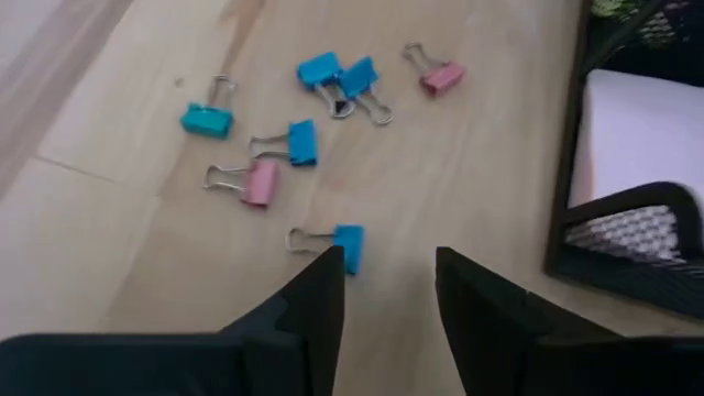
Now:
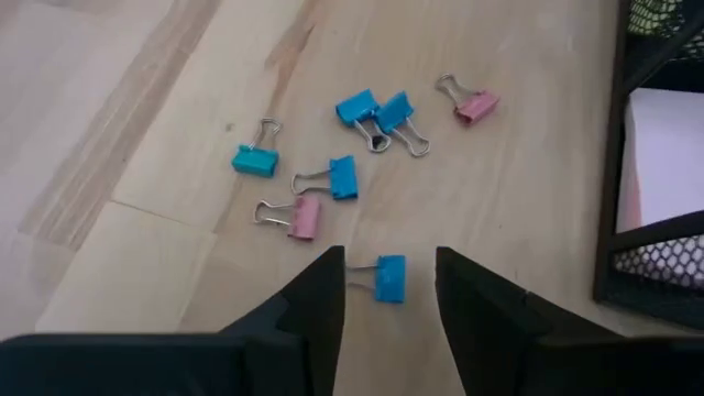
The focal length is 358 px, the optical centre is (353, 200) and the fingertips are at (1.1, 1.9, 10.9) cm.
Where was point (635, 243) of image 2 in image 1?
[585, 217]
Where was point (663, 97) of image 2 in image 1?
[620, 79]
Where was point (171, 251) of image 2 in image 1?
[108, 216]
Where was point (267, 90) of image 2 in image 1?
[223, 45]
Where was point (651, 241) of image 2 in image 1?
[600, 214]
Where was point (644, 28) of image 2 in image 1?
[605, 8]
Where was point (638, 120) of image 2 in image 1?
[596, 100]
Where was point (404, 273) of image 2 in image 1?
[361, 243]
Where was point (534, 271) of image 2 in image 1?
[490, 244]
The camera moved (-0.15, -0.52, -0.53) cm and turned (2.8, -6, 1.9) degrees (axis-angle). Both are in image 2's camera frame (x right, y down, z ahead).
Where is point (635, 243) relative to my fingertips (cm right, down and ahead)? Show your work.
Same point in image 1: (585, 217)
Lens distortion: small
Without the rotation = (585, 217) rotated by (-2.8, 6, -1.9) degrees = (644, 228)
Parallax in y = 228 - 243 = -15 px
Pixels from centre = 228 - 200 = 28 px
Depth = (focal length * move down - pixels from centre * move ahead) / parallax = (358 * (-0.52) - 28 * (-0.53)) / (-15) = (-186.16 - (-14.84)) / (-15) = -171.32 / (-15) = 11.4 cm
Right of the camera = (x - centre x) * depth / focal length = (635 - 353) * 11.4 / 358 = 9.0 cm
Down from the camera = (y - centre y) * depth / focal length = (243 - 200) * 11.4 / 358 = 1.4 cm
From the fingertips = (right, down, depth) - fingertips = (9.0, 1.4, 11.4) - (1.1, 1.9, 10.9) = (7.9, -0.5, 0.5) cm
Between the fingers? no
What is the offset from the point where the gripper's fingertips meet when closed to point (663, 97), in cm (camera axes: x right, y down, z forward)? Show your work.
Same point in image 1: (620, 79)
Lens distortion: small
Without the rotation = (620, 79) rotated by (-2.8, 6, -1.9) degrees = (674, 78)
Parallax in y = 78 - 97 = -19 px
Pixels from centre = 78 - 200 = -122 px
Depth = (focal length * move down - pixels from centre * move ahead) / parallax = (358 * (-0.52) - (-122) * (-0.53)) / (-19) = (-186.16 - 64.66) / (-19) = -250.82 / (-19) = 13.2 cm
Right of the camera ≈ 11.6 cm
Down from the camera ≈ -3.8 cm
From the fingertips = (right, down, depth) - fingertips = (11.6, -3.8, 13.2) - (1.1, 1.9, 10.9) = (10.5, -5.7, 2.3) cm
Between the fingers? no
